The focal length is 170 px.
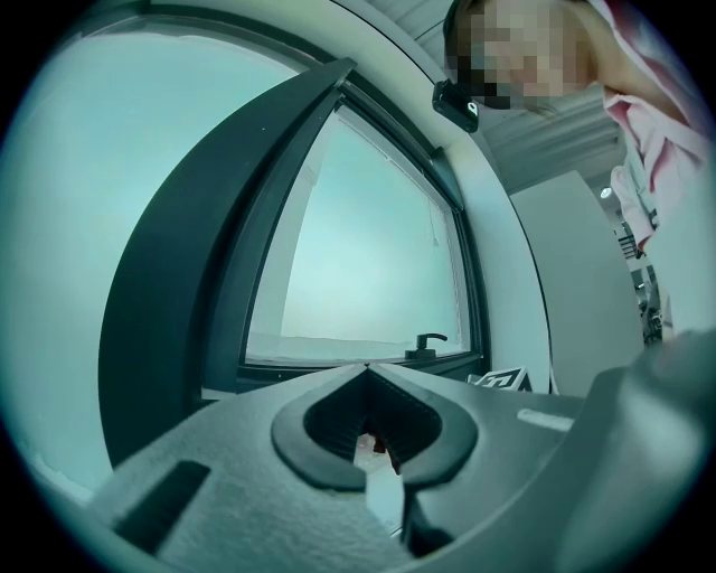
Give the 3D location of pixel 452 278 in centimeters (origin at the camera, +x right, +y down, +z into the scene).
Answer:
(42.2, -2.3, 73.1)

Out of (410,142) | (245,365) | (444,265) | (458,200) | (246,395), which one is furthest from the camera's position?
(458,200)

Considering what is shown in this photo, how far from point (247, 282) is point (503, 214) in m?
1.066

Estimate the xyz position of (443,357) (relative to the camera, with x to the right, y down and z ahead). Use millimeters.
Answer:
(234, 213, 433)

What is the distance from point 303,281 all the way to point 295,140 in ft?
0.788

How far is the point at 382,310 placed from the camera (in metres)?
0.383

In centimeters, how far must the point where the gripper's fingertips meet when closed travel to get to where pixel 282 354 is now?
18.1

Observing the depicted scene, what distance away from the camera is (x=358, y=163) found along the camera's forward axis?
1.502 ft

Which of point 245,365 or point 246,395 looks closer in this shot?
point 246,395

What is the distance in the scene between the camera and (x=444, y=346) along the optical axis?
554 mm

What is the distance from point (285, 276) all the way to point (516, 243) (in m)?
0.948

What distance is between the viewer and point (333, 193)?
0.366 meters

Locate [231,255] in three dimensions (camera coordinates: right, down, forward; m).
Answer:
(-0.128, -0.027, 0.142)

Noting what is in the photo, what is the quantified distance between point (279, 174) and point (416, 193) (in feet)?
2.168

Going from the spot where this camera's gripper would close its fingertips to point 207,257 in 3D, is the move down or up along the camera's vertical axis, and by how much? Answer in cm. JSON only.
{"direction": "up", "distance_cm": 7.4}

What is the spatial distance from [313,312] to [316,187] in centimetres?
26.7

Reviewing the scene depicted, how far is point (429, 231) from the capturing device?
0.664 meters

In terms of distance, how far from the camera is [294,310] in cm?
25.9

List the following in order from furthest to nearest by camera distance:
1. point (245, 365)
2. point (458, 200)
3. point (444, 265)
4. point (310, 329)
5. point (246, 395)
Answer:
point (458, 200)
point (444, 265)
point (310, 329)
point (245, 365)
point (246, 395)

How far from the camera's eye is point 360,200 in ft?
1.388

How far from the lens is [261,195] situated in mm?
173

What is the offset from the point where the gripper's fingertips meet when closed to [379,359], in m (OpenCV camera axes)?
(0.031, 0.109, 0.228)

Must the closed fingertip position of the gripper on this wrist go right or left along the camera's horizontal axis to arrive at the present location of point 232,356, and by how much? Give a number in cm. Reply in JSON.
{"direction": "left", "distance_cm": 12.5}

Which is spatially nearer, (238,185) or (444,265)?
(238,185)

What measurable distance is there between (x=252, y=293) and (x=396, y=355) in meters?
0.336

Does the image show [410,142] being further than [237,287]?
Yes

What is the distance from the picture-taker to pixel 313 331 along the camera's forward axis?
271 mm
